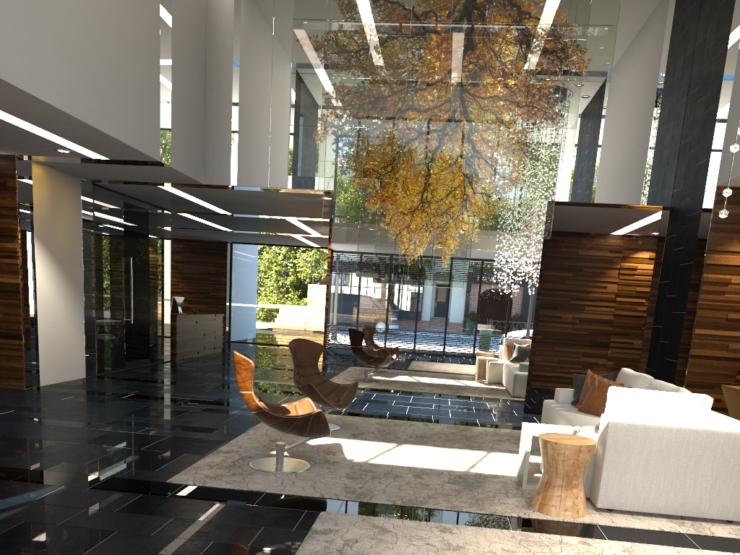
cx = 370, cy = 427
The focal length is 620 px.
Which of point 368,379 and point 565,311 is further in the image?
point 565,311

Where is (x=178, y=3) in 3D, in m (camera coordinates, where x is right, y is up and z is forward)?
(-2.25, 4.97, 7.30)

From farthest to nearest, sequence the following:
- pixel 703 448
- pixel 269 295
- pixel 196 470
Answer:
pixel 269 295, pixel 196 470, pixel 703 448

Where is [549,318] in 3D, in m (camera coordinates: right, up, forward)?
(3.20, 1.94, 11.12)

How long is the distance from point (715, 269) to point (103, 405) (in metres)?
6.95

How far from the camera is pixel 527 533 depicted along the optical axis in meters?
3.87

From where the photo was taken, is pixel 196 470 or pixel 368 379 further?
pixel 368 379

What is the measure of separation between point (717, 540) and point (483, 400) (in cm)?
480

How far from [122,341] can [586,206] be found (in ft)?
24.2

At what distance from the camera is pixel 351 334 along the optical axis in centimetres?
867

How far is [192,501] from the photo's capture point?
13.4ft

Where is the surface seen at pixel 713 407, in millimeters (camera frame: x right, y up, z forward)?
(3852, 224, 6985)

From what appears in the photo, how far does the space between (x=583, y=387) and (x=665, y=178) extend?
3446 millimetres

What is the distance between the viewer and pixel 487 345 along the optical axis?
849cm

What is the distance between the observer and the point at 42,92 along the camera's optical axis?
5.09 m

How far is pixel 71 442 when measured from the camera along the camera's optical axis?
540cm

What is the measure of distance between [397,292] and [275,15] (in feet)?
12.6

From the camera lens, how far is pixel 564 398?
22.0 ft

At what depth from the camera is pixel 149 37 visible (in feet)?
22.1

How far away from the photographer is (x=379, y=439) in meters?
6.28

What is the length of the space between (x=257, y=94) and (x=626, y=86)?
470cm

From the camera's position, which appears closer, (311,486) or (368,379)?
(311,486)

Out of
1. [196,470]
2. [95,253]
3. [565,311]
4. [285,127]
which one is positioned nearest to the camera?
[196,470]
